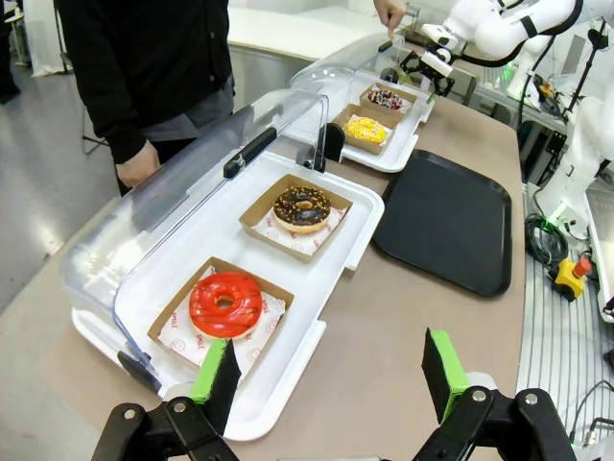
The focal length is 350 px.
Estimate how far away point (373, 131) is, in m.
0.73
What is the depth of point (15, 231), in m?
1.47
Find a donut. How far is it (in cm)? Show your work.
Pixel: (226, 298)
Edge pixels: (189, 305), (262, 305)
Size in the image = 262 − 189 = 73 px
Physical size ≈ 9.2 cm
Distance from the camera = focal length × physical size / size in the image = 350 × 9.2 / 73 = 44.1 cm
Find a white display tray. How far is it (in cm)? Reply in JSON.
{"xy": [212, 232], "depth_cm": 53.2}
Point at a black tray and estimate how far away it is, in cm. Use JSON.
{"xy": [446, 220], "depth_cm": 62.1}
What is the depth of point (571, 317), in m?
0.66
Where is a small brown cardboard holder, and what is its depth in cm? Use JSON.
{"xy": [256, 211], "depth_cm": 54.7}
